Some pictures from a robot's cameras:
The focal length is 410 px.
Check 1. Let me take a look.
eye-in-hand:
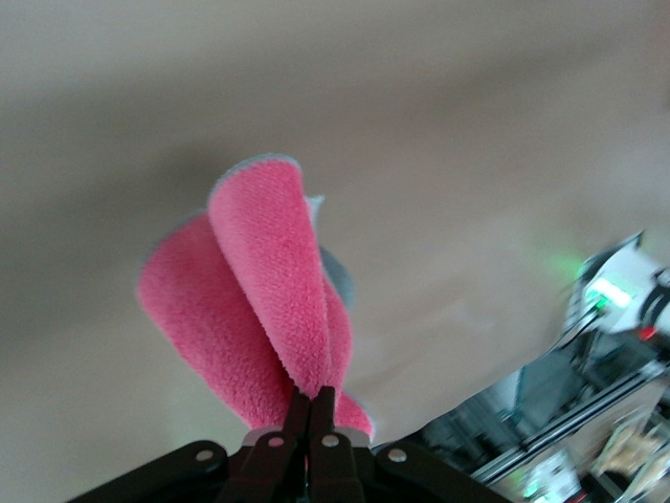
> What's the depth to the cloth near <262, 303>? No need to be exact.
160 mm.
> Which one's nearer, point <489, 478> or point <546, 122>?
Closer: point <546, 122>
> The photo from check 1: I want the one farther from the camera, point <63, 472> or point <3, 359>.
Point <63, 472> sits farther back.
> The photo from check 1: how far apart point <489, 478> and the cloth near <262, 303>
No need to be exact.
I'd say 1143 mm.
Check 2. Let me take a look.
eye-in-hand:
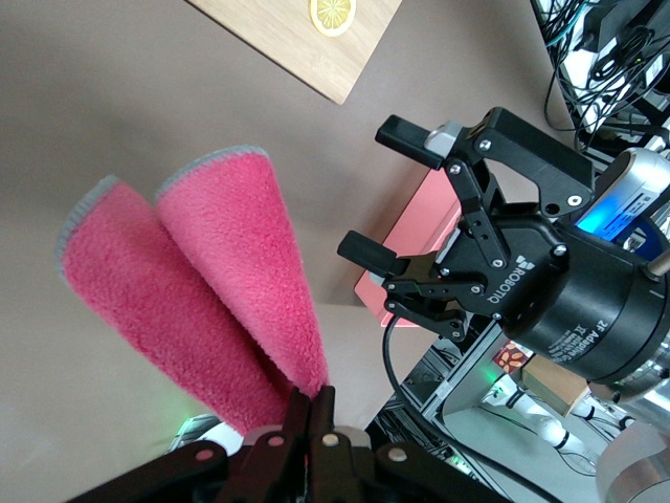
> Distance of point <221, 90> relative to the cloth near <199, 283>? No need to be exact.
It's about 364 mm.
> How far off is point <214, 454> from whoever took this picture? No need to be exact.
110 mm from the camera.
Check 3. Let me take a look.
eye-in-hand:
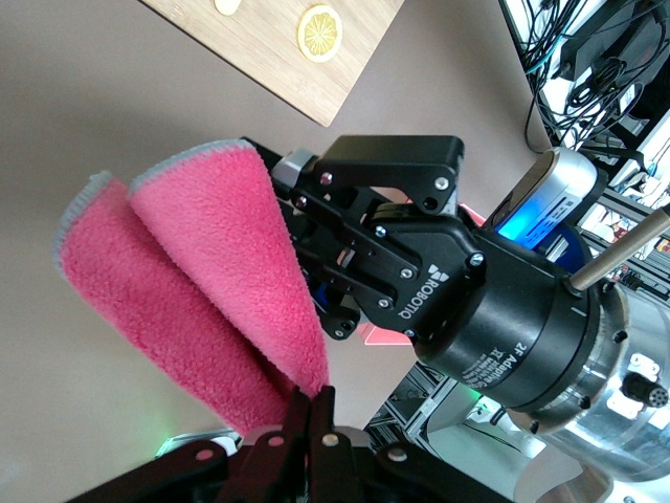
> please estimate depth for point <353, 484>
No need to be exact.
Depth: 92 mm.
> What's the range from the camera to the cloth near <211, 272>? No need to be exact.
It's 138 mm away.
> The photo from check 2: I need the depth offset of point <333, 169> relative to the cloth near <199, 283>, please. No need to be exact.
By about 473 mm.
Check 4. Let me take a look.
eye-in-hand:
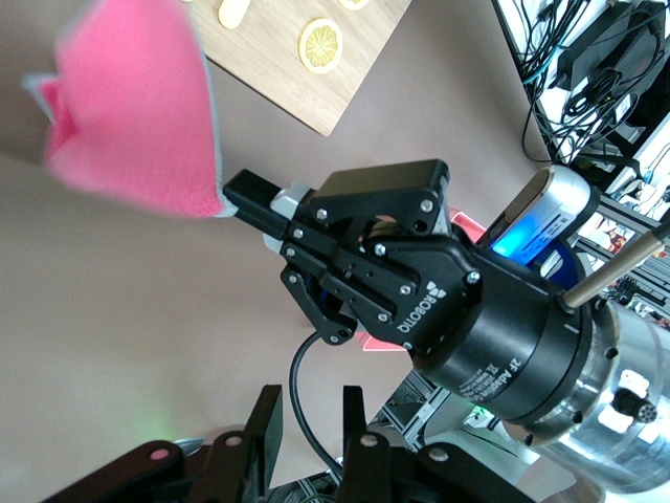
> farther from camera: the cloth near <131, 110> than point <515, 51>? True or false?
false
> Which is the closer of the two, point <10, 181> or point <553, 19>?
That would be point <10, 181>.
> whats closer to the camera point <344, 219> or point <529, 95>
Point <344, 219> is the nearer one.
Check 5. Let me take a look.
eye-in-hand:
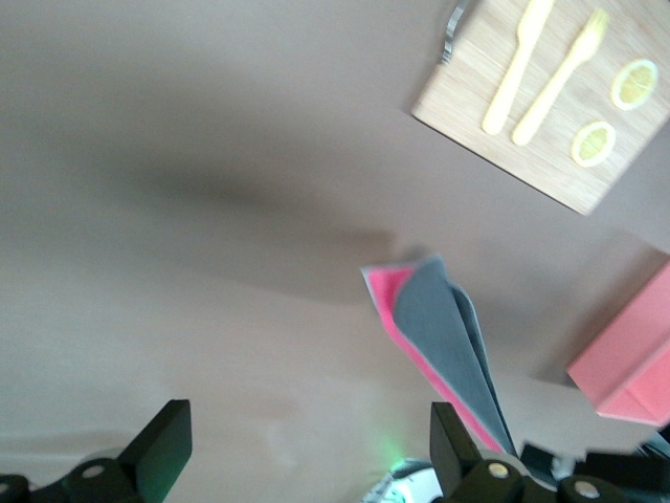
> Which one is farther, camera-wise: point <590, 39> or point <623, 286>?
Farther: point <623, 286>
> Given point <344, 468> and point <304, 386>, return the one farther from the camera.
It would be point <344, 468>.
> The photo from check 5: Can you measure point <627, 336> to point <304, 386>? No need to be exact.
Somewhere around 650 mm.
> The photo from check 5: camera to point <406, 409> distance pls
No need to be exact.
Close to 797 mm.
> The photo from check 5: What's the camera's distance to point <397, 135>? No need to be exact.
Around 484 mm.
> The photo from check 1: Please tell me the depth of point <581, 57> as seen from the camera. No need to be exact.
Roughly 593 mm from the viewpoint.
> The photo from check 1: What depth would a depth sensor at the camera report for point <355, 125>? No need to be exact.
Looks like 489 mm.
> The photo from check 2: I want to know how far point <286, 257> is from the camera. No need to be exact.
156 mm from the camera.
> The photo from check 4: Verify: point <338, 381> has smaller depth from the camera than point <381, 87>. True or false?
false
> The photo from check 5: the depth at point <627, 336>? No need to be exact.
About 804 mm from the camera.
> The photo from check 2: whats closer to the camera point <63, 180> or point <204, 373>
I'd say point <204, 373>.
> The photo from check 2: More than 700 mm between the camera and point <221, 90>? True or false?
false
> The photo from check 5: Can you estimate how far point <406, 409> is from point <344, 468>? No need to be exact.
About 200 mm.
